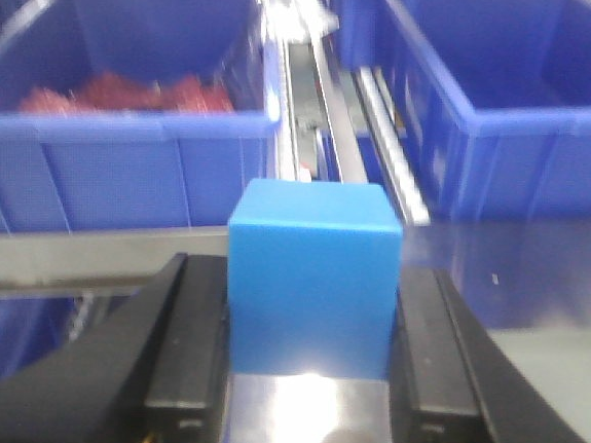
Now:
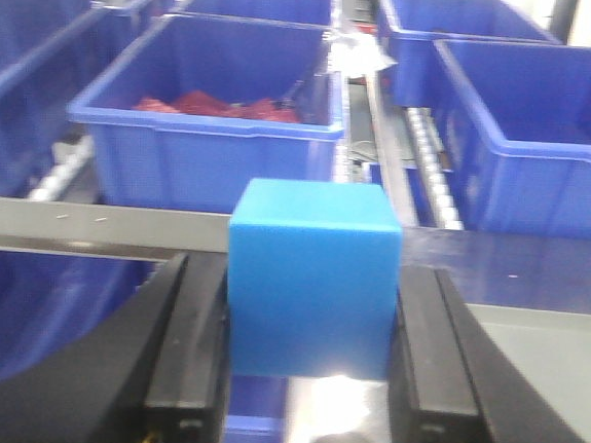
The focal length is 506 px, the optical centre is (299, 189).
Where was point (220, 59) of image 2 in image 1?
[134, 29]
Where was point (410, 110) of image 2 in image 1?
[360, 70]
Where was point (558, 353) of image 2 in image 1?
[564, 387]
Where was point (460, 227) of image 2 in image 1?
[428, 215]
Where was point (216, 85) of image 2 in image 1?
[134, 61]
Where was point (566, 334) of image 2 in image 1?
[570, 358]
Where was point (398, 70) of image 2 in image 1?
[344, 28]
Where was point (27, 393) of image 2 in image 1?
on the gripper
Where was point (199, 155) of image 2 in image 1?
[104, 164]
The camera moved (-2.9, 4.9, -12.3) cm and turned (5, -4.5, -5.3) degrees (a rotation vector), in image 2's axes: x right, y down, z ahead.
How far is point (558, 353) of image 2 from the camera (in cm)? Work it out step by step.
Match in image 1: (564, 387)
Lens distortion: small
Corrected for the turn = (564, 387) rotated by (-5, 4.5, 5.3) degrees = (606, 479)
Parallax in y = 479 − 353 = 126 px
Pixels from centre = 479 − 189 = 290 px
Depth = (focal length × move down − pixels from centre × move ahead) / parallax = (506 × 4.9 − 290 × (-12.3)) / 126 = (2479.4 − (-3567)) / 126 = 6046.4 / 126 = 48.0 cm
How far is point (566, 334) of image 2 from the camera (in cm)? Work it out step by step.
Match in image 1: (570, 358)
Lens distortion: small
Corrected for the turn = (570, 358) rotated by (-5, 4.5, 5.3) degrees = (614, 447)
Parallax in y = 447 − 334 = 113 px
Pixels from centre = 447 − 189 = 258 px
Depth = (focal length × move down − pixels from centre × move ahead) / parallax = (506 × 4.9 − 258 × (-12.3)) / 113 = (2479.4 − (-3173.4)) / 113 = 5652.8 / 113 = 50.0 cm
